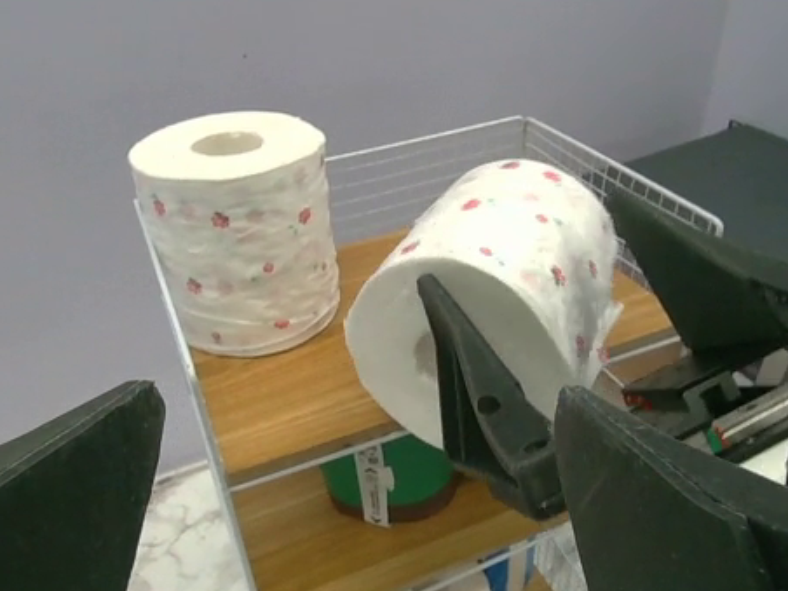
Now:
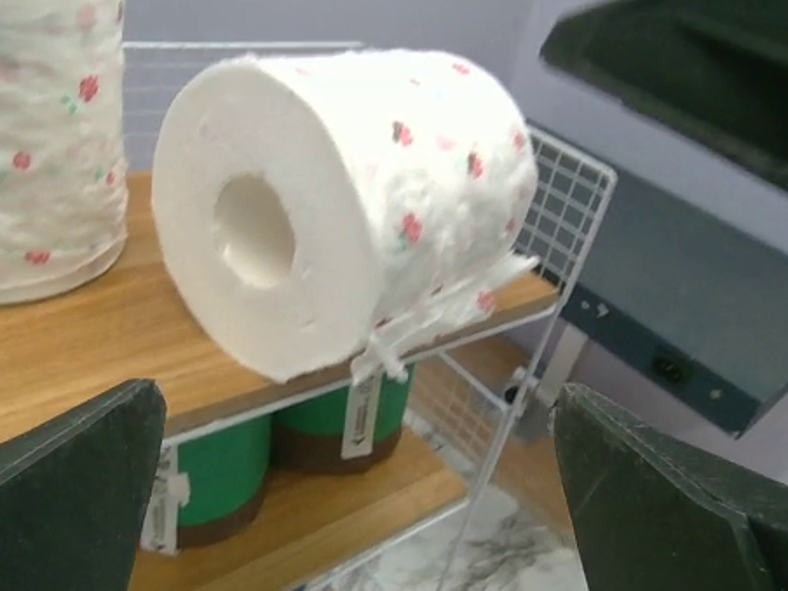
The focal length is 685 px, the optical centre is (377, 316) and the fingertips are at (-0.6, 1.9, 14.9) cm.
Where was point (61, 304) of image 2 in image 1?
[298, 352]
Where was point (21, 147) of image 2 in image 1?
[267, 260]
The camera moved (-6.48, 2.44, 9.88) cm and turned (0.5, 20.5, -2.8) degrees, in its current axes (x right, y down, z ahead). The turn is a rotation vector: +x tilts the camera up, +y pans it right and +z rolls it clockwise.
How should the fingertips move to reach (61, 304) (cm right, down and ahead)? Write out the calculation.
In image 1: (298, 352)
Lens distortion: small
Corrected for the turn = (298, 352) rotated by (-0.5, -20.5, 2.8) degrees = (25, 352)
Shift in y = 352 - 304 = 48 px
Pixels from centre = 352 - 316 = 36 px
Depth = (focal length * move down - pixels from centre * move ahead) / shift = (685 * 2.44 - 36 * 9.88) / 48 = (1671.4 - 355.68) / 48 = 1315.72 / 48 = 27.4 cm
Right of the camera = (x - centre x) * depth / focal length = (61 - 377) * 27.4 / 685 = -12.6 cm
Down from the camera = (y - centre y) * depth / focal length = (304 - 316) * 27.4 / 685 = -0.5 cm
From the fingertips = (right, down, depth) - fingertips = (-12.6, -0.5, 27.4) - (-0.6, 1.9, 14.9) = (-12.0, -2.4, 12.5) cm
Between the fingers? no
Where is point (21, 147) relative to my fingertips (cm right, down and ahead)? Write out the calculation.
In image 1: (267, 260)
Lens distortion: small
Corrected for the turn = (267, 260) rotated by (-0.5, -20.5, 2.8) degrees = (-9, 246)
Shift in y = 246 - 147 = 99 px
Pixels from centre = 246 - 316 = -70 px
Depth = (focal length * move down - pixels from centre * move ahead) / shift = (685 * 2.44 - (-70) * 9.88) / 99 = (1671.4 - (-691.6)) / 99 = 2363 / 99 = 23.9 cm
Right of the camera ~ -12.6 cm
Down from the camera ~ -6.0 cm
From the fingertips = (right, down, depth) - fingertips = (-12.6, -6.0, 23.9) - (-0.6, 1.9, 14.9) = (-12.0, -7.9, 9.0) cm
Between the fingers? no
